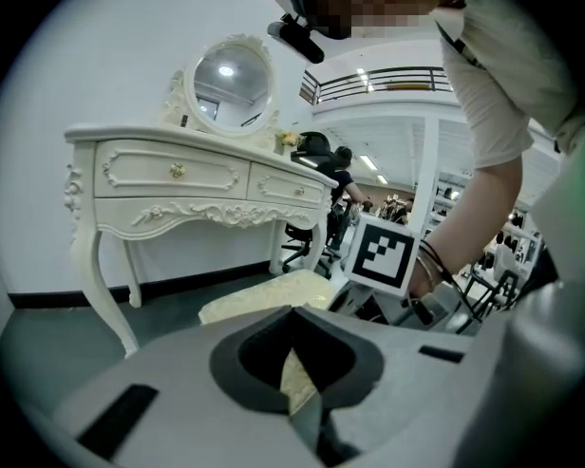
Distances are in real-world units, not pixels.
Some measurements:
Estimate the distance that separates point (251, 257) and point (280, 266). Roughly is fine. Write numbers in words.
Thirty-three centimetres
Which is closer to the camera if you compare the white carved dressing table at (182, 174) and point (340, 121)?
The white carved dressing table at (182, 174)
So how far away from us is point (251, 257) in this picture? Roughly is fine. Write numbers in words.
One hundred four centimetres
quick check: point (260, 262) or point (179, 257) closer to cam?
Point (179, 257)
